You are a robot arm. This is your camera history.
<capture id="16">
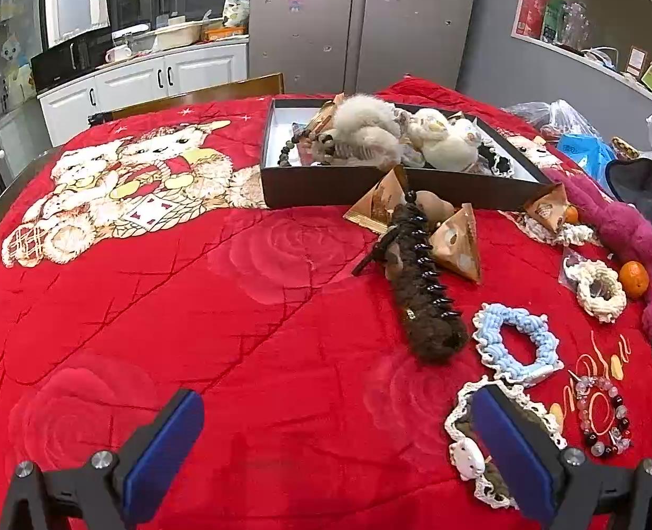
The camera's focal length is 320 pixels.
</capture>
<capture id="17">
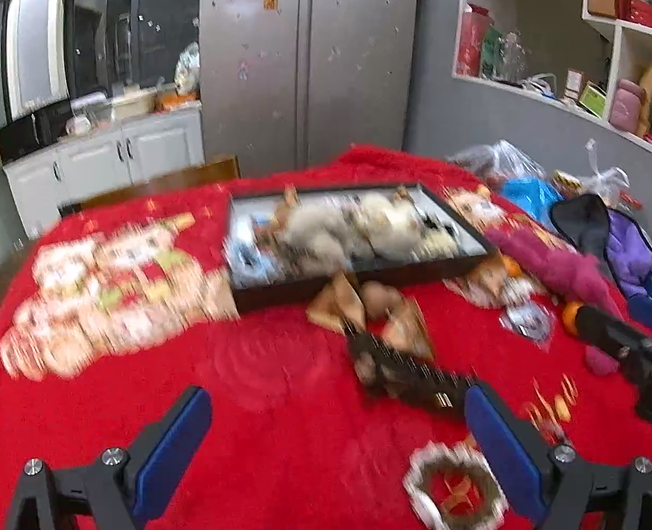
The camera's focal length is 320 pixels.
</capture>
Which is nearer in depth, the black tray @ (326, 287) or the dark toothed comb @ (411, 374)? dark toothed comb
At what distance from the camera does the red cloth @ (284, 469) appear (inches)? 7.4
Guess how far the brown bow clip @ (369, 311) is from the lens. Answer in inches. 11.8
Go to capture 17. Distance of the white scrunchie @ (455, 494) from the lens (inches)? 6.5
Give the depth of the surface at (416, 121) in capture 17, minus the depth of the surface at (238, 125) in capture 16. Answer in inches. 37.1
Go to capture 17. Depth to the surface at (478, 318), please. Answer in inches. 12.2
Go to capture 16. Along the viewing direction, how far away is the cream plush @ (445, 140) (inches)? 10.9
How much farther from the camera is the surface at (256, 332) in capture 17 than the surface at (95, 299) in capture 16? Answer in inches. 3.9
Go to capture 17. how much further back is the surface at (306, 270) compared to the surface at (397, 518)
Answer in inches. 7.0
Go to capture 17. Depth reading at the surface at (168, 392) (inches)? 9.1
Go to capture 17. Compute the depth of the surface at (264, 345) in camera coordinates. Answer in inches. 11.1
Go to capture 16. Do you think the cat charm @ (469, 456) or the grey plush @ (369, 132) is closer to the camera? cat charm
